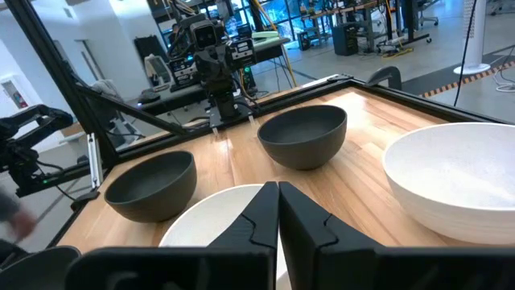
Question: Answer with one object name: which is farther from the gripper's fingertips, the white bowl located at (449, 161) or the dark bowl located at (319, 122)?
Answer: The dark bowl.

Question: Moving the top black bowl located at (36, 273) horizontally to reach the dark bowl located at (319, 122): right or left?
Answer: Right.

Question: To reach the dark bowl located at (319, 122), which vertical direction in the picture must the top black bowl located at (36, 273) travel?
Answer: Up.

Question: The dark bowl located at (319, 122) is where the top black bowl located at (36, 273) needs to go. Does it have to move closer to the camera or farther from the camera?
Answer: Farther.

